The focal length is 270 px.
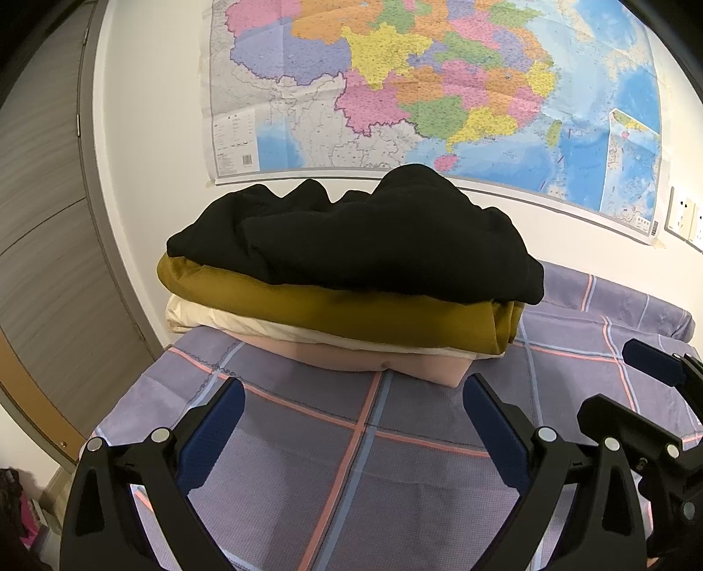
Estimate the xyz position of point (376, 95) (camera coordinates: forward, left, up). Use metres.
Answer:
(0.366, -0.040, 0.346)

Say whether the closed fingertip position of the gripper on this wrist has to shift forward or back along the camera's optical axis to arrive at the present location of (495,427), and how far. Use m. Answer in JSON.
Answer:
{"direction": "back", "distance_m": 0.053}

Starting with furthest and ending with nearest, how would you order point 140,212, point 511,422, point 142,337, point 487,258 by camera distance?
point 142,337 → point 140,212 → point 487,258 → point 511,422

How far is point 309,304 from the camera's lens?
271 millimetres

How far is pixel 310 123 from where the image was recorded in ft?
1.423

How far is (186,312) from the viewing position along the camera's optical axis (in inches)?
13.38

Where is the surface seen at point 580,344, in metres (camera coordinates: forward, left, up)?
(0.287, -0.336, -0.070)

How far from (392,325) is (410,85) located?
15.34 inches

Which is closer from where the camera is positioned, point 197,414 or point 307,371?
point 197,414

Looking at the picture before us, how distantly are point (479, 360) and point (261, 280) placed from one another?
0.881 feet

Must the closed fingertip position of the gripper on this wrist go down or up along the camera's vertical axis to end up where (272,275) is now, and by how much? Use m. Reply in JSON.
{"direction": "up", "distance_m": 0.058}

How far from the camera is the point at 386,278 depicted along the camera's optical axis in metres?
0.237

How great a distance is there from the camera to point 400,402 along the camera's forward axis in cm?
25.0

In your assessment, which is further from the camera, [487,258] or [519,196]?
[519,196]

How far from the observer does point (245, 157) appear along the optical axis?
513mm

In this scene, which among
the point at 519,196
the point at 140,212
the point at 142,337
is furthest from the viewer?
the point at 142,337

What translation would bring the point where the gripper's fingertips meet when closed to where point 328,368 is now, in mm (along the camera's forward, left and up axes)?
(155, 26, -43)

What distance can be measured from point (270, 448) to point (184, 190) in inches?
28.74

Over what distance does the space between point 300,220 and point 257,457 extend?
0.229 meters

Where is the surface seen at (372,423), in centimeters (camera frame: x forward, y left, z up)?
(23.1, -1.8, -11.7)

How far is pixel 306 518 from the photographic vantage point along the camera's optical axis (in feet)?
0.505

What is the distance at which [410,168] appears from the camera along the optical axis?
1.121 feet

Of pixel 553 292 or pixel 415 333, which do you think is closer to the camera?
pixel 415 333

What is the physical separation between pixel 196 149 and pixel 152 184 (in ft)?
0.894

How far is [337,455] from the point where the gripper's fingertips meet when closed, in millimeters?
126

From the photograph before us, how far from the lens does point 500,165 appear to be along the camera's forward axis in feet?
1.172

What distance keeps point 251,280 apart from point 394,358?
17.9 centimetres
